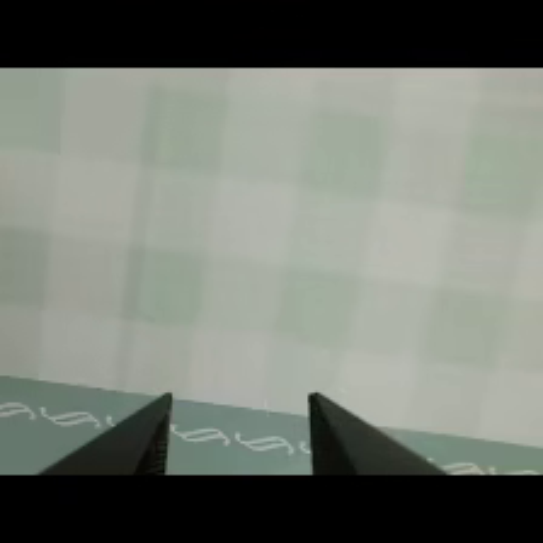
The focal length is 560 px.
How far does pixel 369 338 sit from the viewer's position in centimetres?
30.2

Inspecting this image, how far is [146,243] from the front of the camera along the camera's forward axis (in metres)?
0.291

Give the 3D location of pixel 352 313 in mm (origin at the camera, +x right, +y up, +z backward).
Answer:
(63, -7, -299)

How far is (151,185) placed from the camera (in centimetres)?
28.5

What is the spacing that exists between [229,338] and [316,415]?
0.408ft

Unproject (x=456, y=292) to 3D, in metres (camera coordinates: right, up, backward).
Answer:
(0.118, 0.005, -0.297)

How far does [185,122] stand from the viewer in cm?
27.9

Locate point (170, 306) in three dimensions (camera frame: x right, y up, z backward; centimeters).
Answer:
(-3.5, -0.3, -29.8)

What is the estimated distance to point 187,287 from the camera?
296mm

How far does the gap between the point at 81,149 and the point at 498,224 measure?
21.8 centimetres

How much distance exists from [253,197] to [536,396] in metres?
0.191

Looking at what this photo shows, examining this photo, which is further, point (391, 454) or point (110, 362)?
point (110, 362)

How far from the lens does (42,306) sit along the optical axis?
297 mm

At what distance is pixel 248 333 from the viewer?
30.1 cm

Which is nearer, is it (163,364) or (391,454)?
(391,454)

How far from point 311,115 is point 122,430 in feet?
0.628

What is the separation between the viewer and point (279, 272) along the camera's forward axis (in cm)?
29.4

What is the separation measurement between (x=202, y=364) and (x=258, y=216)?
0.086 metres

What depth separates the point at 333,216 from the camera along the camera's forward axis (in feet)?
0.947

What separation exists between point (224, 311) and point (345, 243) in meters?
0.073
